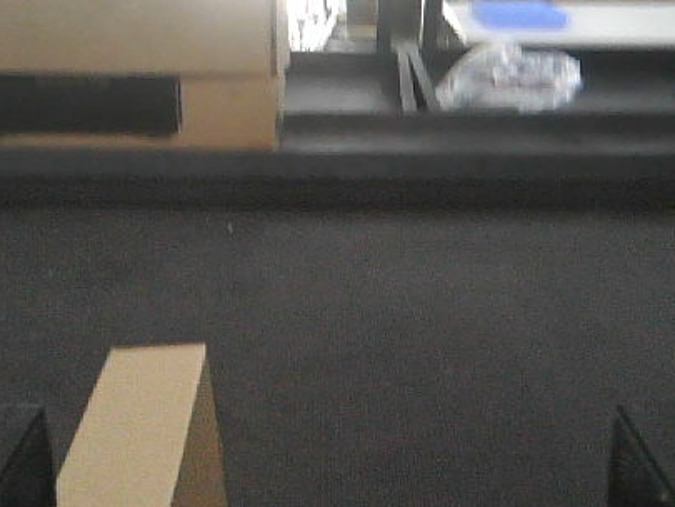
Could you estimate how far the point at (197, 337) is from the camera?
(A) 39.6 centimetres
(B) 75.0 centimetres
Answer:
(B) 75.0 centimetres
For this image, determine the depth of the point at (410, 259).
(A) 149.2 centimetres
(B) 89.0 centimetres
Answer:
(B) 89.0 centimetres
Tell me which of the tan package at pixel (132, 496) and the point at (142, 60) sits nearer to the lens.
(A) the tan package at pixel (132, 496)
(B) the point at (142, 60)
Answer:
(A) the tan package at pixel (132, 496)
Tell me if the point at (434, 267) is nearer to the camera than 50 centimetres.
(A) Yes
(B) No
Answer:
(B) No
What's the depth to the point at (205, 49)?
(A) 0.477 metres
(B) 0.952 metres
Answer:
(B) 0.952 metres
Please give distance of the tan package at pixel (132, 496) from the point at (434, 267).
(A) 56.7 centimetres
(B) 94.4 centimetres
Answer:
(A) 56.7 centimetres
